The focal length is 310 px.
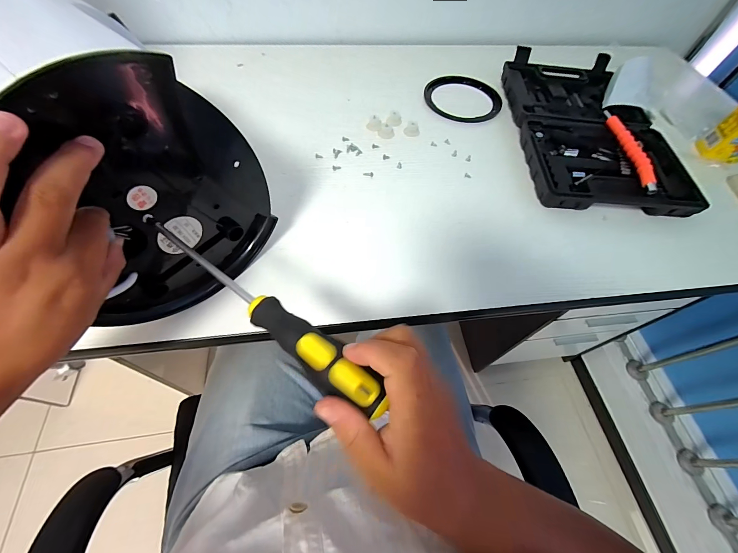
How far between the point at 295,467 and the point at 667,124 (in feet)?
2.660

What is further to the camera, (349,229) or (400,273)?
(349,229)

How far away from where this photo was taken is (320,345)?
18.5cm

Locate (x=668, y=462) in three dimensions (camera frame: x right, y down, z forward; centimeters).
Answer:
(85.4, 53.0, 88.9)

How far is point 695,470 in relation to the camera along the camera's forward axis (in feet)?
2.811

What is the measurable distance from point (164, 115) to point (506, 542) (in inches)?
13.66

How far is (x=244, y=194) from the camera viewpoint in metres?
0.292

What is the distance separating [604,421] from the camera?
104.3 cm

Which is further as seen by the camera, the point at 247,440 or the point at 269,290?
the point at 247,440

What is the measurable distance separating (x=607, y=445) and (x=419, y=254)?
113.3cm

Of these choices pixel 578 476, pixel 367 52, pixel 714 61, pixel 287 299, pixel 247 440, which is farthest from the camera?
pixel 578 476

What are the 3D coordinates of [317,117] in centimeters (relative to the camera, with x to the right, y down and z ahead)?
(-8.3, -25.7, 50.3)

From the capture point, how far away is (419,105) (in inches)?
21.34

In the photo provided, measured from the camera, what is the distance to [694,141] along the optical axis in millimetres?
529

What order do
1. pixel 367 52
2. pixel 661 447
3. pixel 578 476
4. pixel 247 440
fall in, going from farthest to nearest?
pixel 578 476
pixel 661 447
pixel 367 52
pixel 247 440

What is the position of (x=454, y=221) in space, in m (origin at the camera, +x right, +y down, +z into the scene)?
(0.110, -0.070, 0.401)

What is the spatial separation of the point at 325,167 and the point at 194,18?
42.5cm

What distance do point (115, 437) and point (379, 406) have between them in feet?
4.088

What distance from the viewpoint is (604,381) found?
3.426 ft

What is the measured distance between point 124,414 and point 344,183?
1130 millimetres

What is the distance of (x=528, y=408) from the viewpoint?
109.3 centimetres

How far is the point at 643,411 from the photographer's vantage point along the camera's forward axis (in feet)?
3.119

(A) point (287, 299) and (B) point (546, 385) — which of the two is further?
(B) point (546, 385)
